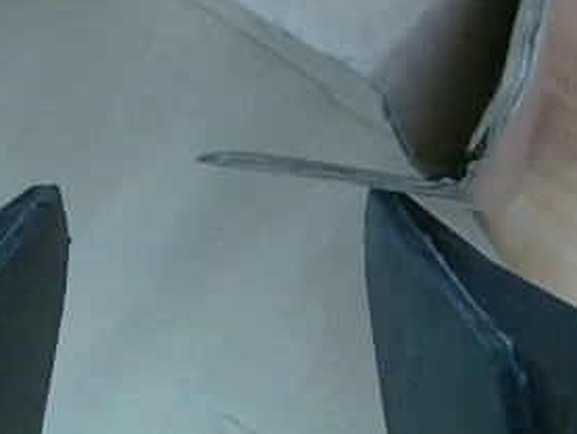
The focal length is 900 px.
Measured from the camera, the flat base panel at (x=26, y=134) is 25.4 centimetres away.
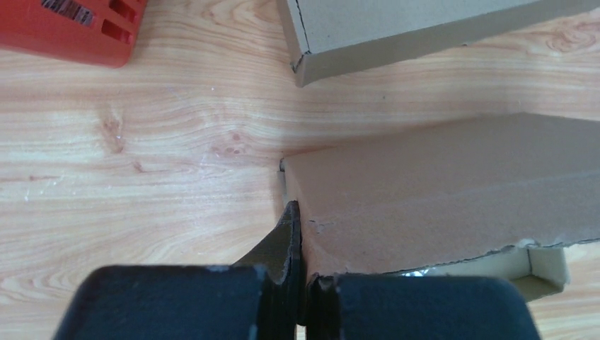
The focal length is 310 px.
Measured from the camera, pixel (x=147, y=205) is 23.8 centimetres away.
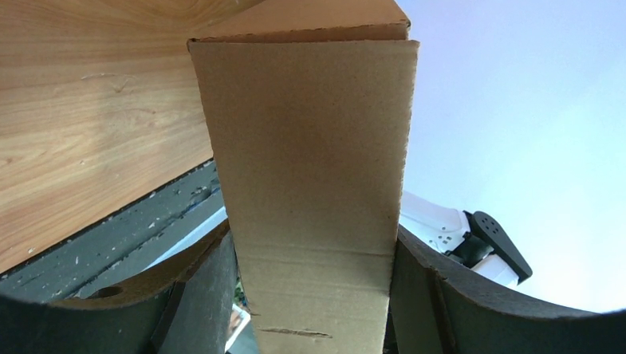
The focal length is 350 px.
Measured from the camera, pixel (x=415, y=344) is 8.7 centimetres away.
